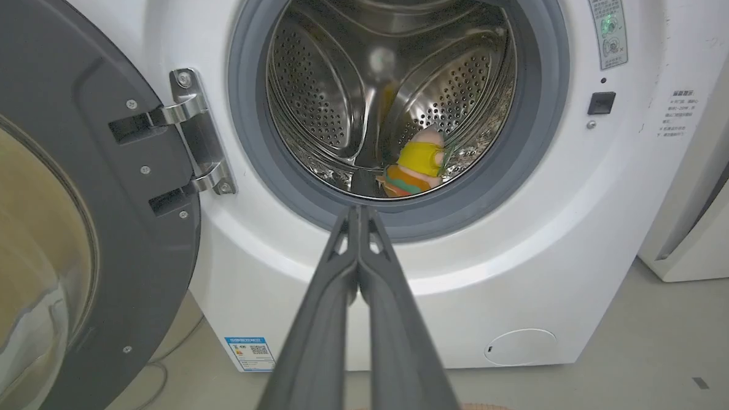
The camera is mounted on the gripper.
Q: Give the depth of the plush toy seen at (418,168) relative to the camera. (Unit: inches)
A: 22.6
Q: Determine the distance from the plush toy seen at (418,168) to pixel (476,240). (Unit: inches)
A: 8.6
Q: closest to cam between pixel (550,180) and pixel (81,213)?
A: pixel (81,213)
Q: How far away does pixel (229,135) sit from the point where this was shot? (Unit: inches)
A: 12.9
